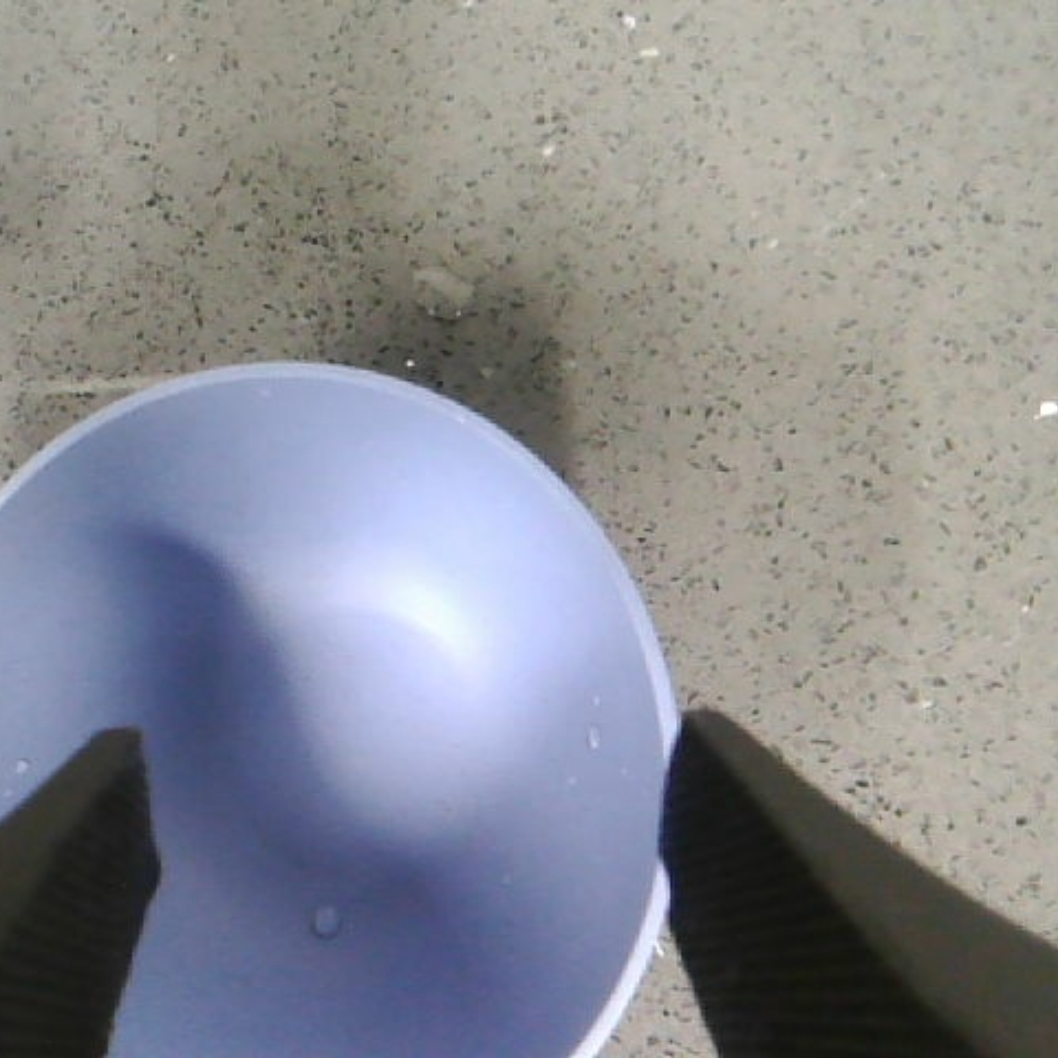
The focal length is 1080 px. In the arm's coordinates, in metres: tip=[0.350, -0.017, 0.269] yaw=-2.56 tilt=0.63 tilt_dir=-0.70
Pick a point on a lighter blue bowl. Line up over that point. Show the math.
Lighter blue bowl: at (375, 644)
Going straight down, the gripper lands at: (532, 780)
Gap right in the picture ≈ -0.038 m
Gap up in the picture ≈ 0.032 m
Picture right, in the arm's axes = (cos(yaw), sin(yaw)) = (cos(-2.56), sin(-2.56)) = (-0.836, -0.549)
Picture up, in the arm's axes = (-sin(yaw), cos(yaw)) = (0.549, -0.836)
Move = gap right × picture right + gap up × picture up = -0.038 × (-0.836, -0.549) + 0.032 × (0.549, -0.836) = (0.049, -0.006) m
Target = tip + move = (0.350, -0.017) + (0.049, -0.006) = (0.399, -0.023) m
Distance to move = √(0.049² + (-0.006)²) = 0.049 m
Lined up to begin with (within 0.02 m)? 0.049 ≥ 0.02, so no
